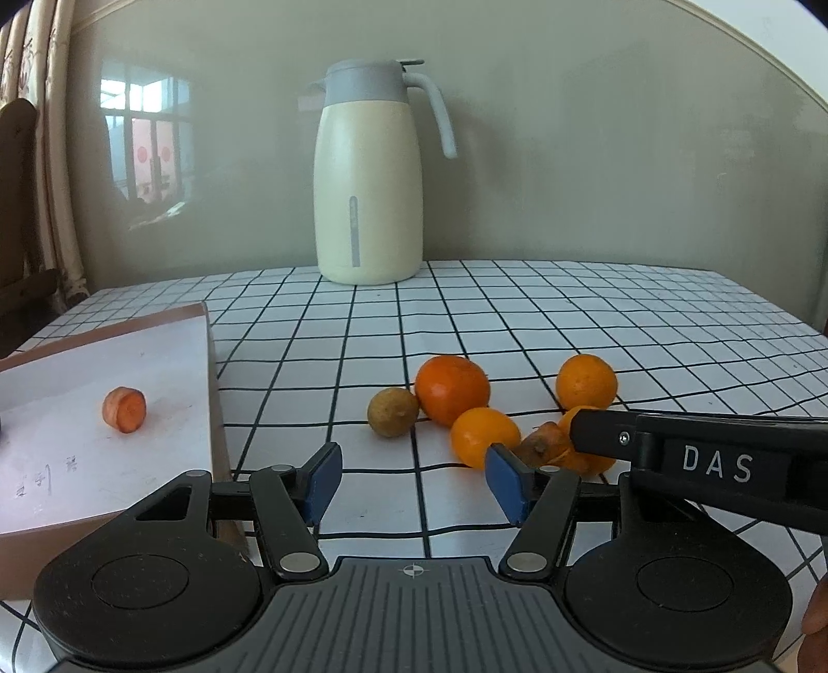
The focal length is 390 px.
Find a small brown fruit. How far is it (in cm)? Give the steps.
Position in the image: (392, 410)
Edges: (377, 434), (406, 390)
Span in pixels = sqrt((406 - 377)**2 + (434 - 390)**2) = 53 px
Actual span ~ 2.8 cm
Distance = focal length * actual span / span in pixels = 390 * 2.8 / 53 = 20.6 cm
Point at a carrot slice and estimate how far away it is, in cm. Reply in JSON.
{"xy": [124, 405], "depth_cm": 19.0}
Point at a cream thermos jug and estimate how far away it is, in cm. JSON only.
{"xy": [366, 162], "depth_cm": 38.0}
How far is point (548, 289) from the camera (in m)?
0.44
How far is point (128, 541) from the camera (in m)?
0.06
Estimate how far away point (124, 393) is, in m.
0.19
